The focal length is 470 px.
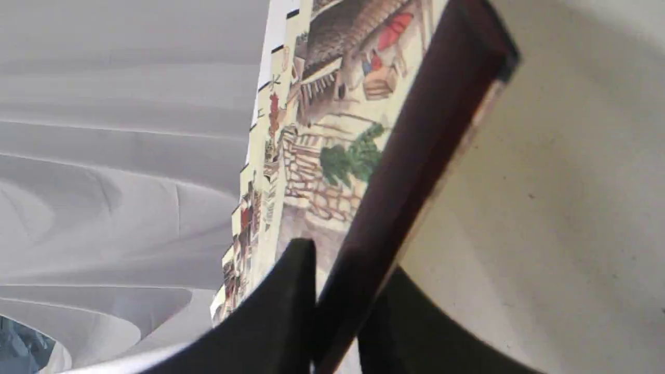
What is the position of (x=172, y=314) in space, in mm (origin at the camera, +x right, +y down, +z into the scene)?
(-860, 815, 2483)

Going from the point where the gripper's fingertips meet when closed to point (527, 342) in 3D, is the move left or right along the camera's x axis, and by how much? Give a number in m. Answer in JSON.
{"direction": "right", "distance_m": 0.057}

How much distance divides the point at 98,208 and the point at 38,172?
26.7 centimetres

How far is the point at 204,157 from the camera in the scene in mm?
1592

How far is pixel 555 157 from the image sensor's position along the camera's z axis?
0.416 feet

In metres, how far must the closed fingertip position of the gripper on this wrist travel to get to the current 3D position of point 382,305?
0.037

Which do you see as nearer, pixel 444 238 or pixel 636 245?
pixel 636 245

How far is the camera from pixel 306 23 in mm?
217

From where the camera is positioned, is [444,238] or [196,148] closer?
[444,238]

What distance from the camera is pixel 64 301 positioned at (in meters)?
2.100

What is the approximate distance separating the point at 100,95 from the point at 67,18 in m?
0.241

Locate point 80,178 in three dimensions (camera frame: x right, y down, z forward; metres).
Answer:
(-0.822, 0.063, 1.519)

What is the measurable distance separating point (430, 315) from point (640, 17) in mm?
79

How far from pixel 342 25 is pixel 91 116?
135.3 cm

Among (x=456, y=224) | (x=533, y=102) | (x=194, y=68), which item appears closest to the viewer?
(x=533, y=102)

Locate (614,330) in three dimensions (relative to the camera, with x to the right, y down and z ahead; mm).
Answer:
(67, 41, 115)

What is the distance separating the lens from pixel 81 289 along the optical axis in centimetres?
210.0

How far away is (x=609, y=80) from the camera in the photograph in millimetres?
111

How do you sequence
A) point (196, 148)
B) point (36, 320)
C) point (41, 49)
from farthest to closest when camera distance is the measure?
point (36, 320)
point (196, 148)
point (41, 49)

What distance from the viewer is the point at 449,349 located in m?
0.067

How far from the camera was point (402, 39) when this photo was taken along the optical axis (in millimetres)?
158

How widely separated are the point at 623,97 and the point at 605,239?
34 mm

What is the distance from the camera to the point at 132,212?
173.4cm

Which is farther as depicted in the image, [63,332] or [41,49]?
[63,332]

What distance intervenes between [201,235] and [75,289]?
0.650 m

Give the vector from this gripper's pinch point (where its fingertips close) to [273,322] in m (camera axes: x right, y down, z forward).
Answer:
(-0.010, -0.003, -0.045)

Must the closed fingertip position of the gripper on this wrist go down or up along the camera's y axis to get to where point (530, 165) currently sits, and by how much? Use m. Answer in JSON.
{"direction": "up", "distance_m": 0.027}
